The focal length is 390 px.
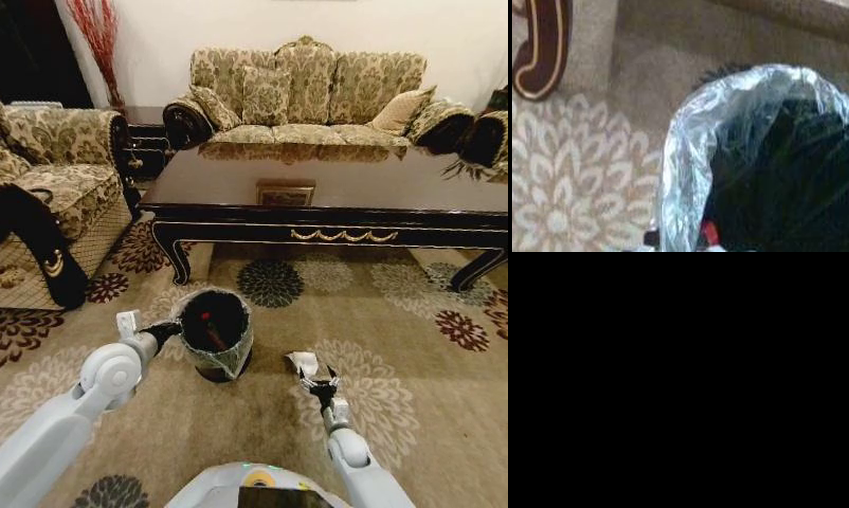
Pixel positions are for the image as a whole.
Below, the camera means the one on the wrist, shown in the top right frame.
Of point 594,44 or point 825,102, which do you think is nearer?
point 825,102

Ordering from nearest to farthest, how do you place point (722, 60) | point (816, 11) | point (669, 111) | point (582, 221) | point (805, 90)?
point (805, 90)
point (582, 221)
point (669, 111)
point (722, 60)
point (816, 11)

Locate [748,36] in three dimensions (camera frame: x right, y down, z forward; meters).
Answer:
(0.177, -0.181, 1.032)

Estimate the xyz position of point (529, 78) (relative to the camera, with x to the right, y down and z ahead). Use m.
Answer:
(-0.266, -0.062, 0.654)

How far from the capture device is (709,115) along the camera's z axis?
0.201m

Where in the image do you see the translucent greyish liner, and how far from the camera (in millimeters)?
(687, 144), 188 millimeters

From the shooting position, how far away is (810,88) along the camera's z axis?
0.808ft

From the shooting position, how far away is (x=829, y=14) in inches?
49.20

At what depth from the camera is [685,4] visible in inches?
40.31

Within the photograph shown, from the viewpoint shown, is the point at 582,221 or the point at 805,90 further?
the point at 582,221

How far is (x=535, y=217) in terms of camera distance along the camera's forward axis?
561 mm

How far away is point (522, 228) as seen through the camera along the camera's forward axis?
1.789 feet

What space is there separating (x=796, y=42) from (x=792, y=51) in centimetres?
4.5

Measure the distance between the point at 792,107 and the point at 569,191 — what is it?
17.34 inches

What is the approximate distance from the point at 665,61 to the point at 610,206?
33.3cm

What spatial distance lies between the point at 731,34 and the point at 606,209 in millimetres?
554

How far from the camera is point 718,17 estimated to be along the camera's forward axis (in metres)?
1.038

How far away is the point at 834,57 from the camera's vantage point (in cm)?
110.6
